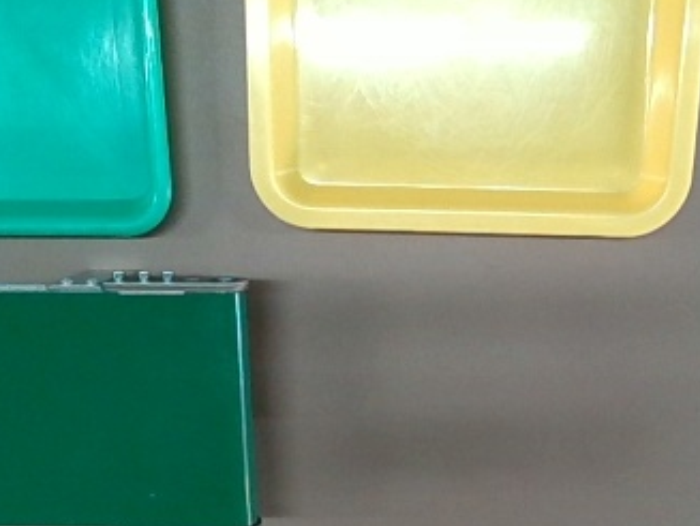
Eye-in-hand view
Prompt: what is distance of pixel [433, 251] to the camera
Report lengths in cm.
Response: Around 53.6 centimetres.

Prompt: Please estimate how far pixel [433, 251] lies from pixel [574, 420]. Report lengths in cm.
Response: Somewhere around 14.9 centimetres.

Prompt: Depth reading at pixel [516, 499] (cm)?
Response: It's 55.3 centimetres away.

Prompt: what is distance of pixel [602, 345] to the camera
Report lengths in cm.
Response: Around 53.2 centimetres.

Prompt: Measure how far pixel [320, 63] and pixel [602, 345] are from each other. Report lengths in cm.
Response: Looks like 25.3 centimetres.

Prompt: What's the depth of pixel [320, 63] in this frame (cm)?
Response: Depth: 52.8 centimetres.

